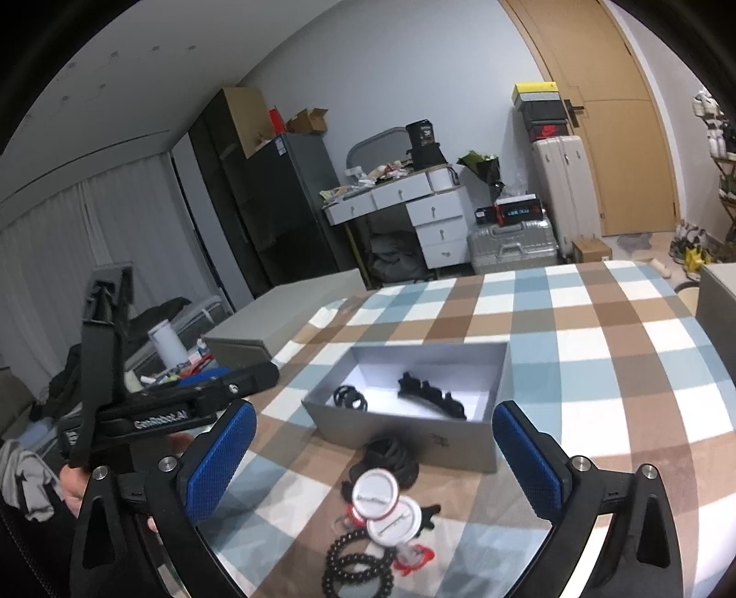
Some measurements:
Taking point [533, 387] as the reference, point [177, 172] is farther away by 2.18 meters.
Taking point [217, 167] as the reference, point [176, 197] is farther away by 0.37 meters.
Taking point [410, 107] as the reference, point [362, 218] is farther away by 0.56 meters.
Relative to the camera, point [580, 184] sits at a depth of 1.11 meters.
